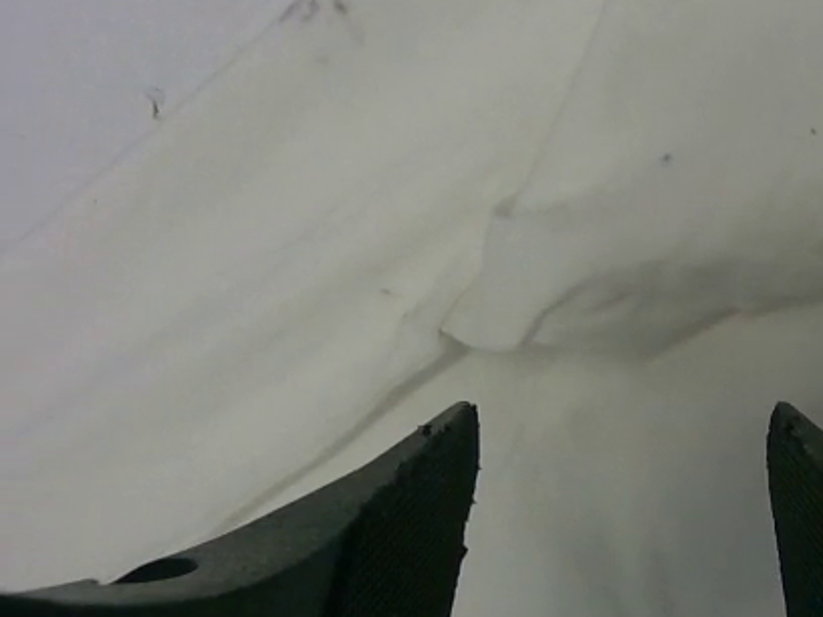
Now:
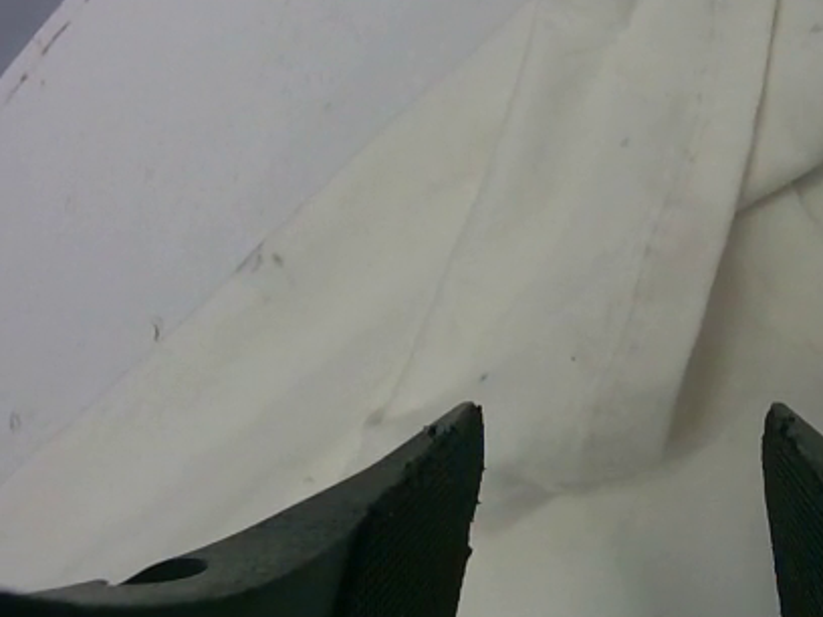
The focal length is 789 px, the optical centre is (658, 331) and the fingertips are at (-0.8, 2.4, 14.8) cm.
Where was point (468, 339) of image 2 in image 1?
[636, 109]
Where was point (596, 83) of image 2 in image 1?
out of view
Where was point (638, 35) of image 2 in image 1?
out of view
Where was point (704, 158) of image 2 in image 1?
out of view
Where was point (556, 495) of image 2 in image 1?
[734, 314]
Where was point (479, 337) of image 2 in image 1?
[651, 106]
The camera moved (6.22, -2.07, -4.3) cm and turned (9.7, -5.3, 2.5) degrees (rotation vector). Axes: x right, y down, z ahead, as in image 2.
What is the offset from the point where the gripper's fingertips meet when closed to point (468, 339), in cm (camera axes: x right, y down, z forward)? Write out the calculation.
In image 1: (636, 109)
Lens distortion: small
With the camera's turn undone = (636, 109) rotated by (-9.7, 5.3, -2.5) degrees = (702, 247)
Shift in x = 702 - 468 = 234 px
Pixels from centre = 702 - 658 = 44 px
Depth = (focal length * move right - pixels from centre * move ahead) / shift = (789 * 6.22 - 44 * (-4.3)) / 234 = (4907.58 - (-189.2)) / 234 = 5096.78 / 234 = 21.8 cm
Right of the camera = (x - centre x) * depth / focal length = (468 - 658) * 21.8 / 789 = -5.2 cm
Down from the camera = (y - centre y) * depth / focal length = (339 - 331) * 21.8 / 789 = 0.2 cm
Offset = (right, down, depth) - fingertips = (-5.2, 0.2, 21.8) - (-0.8, 2.4, 14.8) = (-4.4, -2.2, 7.0) cm
Would the fingertips close on that exact spot? no
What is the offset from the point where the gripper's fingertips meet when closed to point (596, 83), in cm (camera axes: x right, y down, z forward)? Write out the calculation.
In image 1: out of view, so can't triangulate
Depth by eye: about 22.6 cm
Right of the camera = (x - centre x) * depth / focal length = (596 - 658) * 22.6 / 789 = -1.8 cm
Down from the camera = (y - centre y) * depth / focal length = (83 - 331) * 22.6 / 789 = -7.1 cm
Offset = (right, down, depth) - fingertips = (-1.8, -7.1, 22.6) - (-0.8, 2.4, 14.8) = (-1.0, -9.5, 7.8) cm
Would the fingertips close on that exact spot? no
